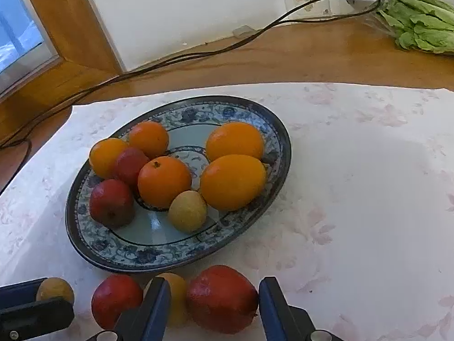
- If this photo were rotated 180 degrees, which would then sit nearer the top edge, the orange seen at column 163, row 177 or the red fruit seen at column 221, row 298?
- the red fruit
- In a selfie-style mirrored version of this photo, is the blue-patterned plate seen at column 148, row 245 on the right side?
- yes
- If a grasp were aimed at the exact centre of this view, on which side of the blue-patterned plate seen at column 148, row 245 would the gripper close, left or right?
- right
